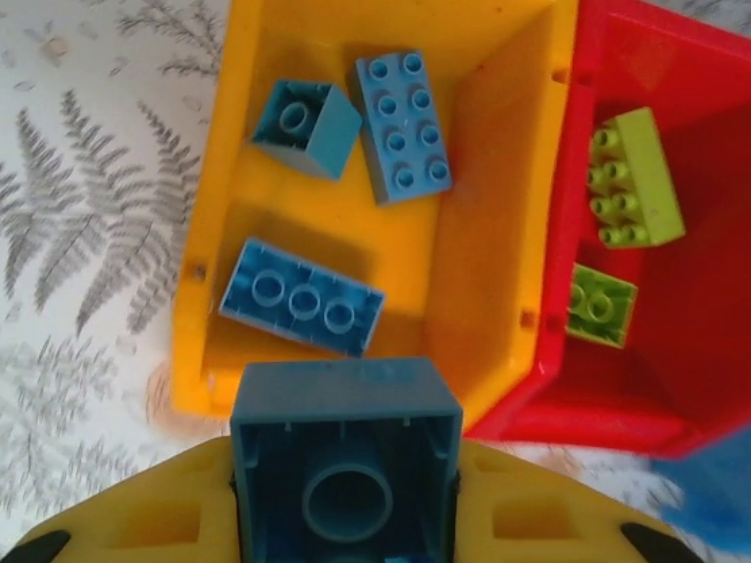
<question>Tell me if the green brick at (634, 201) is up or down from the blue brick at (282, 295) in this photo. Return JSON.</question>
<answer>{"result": "up"}</answer>
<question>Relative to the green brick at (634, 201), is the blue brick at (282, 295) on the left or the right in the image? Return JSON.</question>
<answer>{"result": "left"}</answer>
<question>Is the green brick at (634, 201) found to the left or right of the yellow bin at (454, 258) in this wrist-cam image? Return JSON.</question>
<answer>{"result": "right"}</answer>
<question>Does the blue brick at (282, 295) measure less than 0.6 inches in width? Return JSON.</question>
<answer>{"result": false}</answer>
